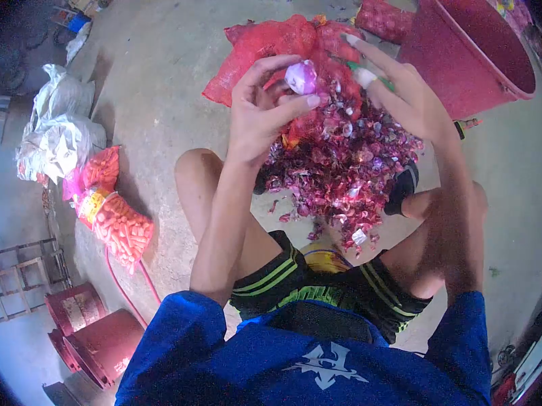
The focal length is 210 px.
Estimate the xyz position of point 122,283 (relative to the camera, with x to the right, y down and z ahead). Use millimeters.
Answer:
(-1051, 564, 1120)

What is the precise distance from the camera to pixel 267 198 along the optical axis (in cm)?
83.1

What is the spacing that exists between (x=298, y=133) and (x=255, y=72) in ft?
1.59

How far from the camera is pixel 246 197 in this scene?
0.29 meters

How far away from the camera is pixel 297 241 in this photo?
2.689 feet

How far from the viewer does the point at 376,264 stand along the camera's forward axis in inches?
15.84

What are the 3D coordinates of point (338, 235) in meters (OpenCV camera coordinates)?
(0.262, 0.128, 0.785)

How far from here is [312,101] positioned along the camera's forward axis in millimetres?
206

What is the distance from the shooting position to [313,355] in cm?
24.0

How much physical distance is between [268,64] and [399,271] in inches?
15.85

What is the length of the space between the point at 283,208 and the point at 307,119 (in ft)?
1.18

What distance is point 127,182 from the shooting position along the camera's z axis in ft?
4.15

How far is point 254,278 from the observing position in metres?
0.38

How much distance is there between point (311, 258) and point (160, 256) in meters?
0.82

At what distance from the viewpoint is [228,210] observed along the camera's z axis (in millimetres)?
278

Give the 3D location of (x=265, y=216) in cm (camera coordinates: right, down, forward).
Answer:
(-2.2, 5.5, 85.0)
